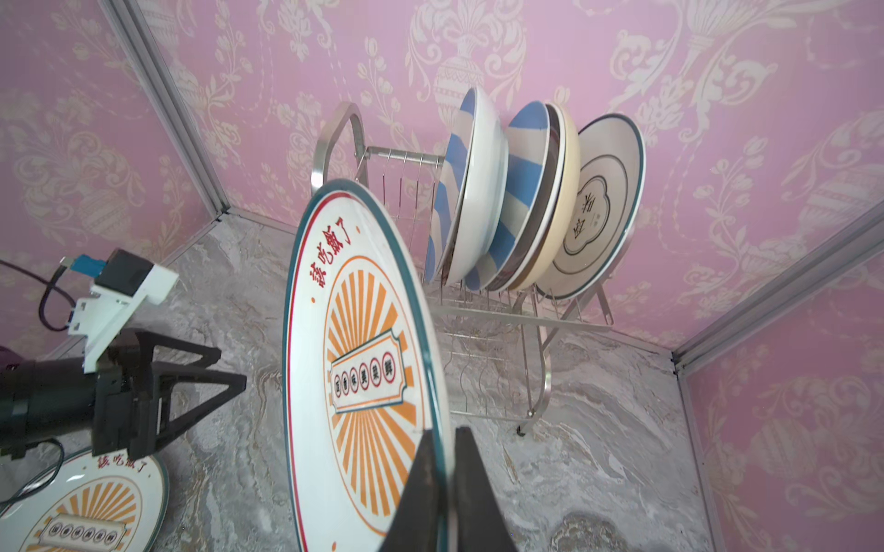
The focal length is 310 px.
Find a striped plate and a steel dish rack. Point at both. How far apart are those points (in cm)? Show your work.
Striped plate: at (529, 127), depth ≈ 31.8 cm
Steel dish rack: at (495, 389), depth ≈ 59.4 cm
Difference in the image plane ≈ 35.2 cm
Depth difference = 59.4 - 31.8 = 27.6 cm
Total distance = sqrt(difference in the image plane^2 + depth difference^2) = sqrt(35.2^2 + 27.6^2) = 44.7 cm
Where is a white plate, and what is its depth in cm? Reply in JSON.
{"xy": [99, 510], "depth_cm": 41.8}
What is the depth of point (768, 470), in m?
0.49
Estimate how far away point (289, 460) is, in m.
0.20
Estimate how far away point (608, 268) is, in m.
0.29
